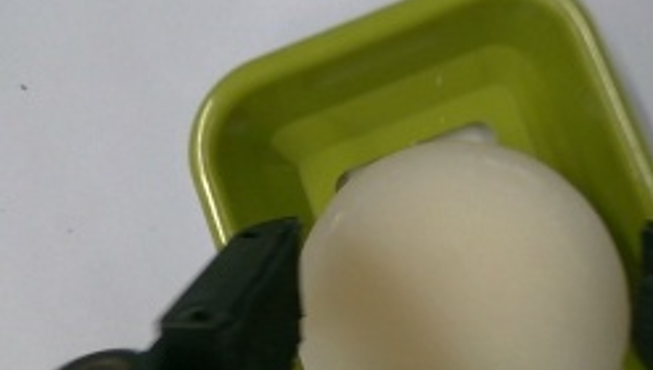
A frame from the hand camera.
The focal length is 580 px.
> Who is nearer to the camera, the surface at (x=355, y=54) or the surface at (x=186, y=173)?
The surface at (x=355, y=54), by the look of it.
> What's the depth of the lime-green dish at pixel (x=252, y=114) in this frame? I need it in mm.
Its depth is about 133 mm.
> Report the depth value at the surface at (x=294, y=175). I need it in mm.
I'd say 147 mm.
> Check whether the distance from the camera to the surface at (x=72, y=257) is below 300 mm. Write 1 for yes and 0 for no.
1
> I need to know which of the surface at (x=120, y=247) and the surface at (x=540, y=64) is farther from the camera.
The surface at (x=120, y=247) is further away.
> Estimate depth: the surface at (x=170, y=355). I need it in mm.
It's about 68 mm away.
